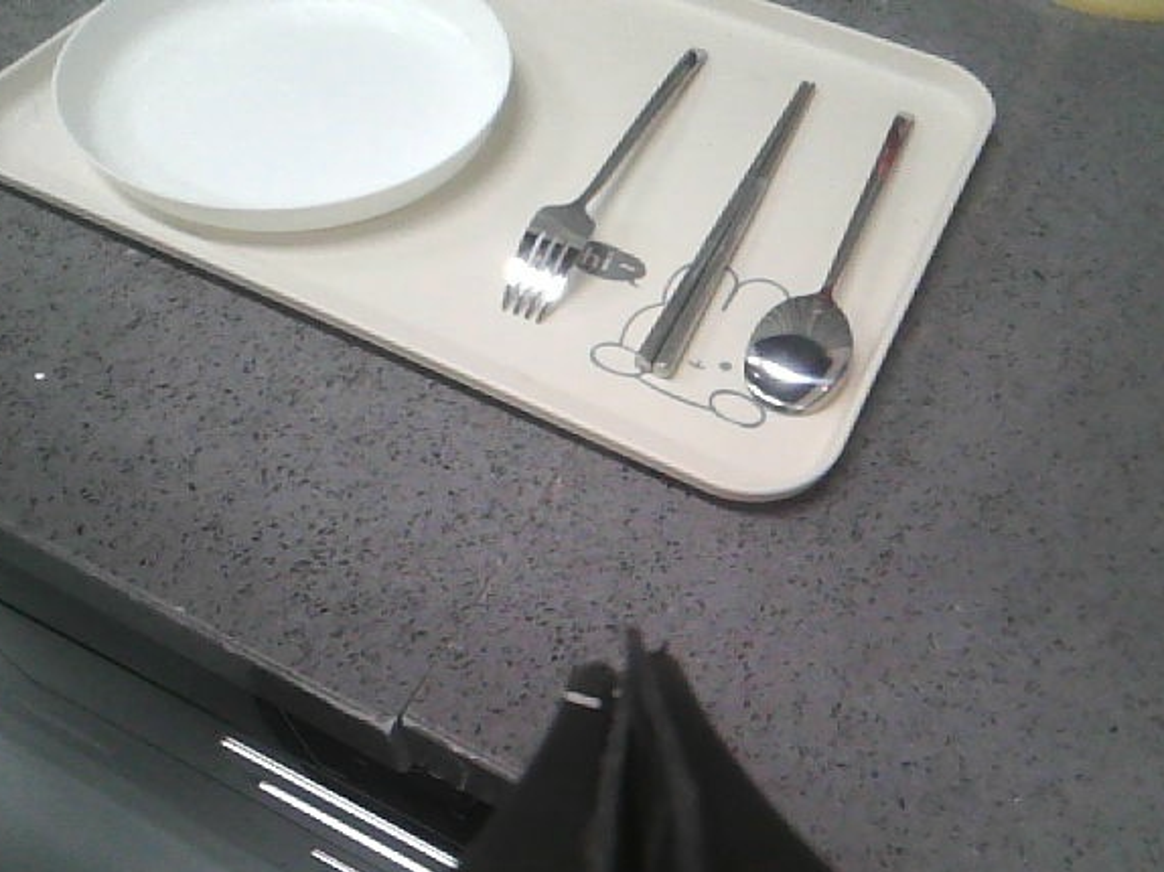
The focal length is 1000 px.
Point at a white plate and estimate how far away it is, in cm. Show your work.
Position in the image: (242, 112)
Endpoints: (59, 115), (495, 115)
Apparent span = 495 - 59 = 436 px
True span ~ 17.5 cm
Distance from the camera = focal length * true span / apparent span = 1000 * 17.5 / 436 = 40.1 cm
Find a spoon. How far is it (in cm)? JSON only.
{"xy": [802, 343], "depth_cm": 35.9}
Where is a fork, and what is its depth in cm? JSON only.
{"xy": [558, 234], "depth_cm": 38.5}
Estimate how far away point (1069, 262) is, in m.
0.41
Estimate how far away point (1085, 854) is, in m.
0.27
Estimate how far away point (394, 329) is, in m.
0.37
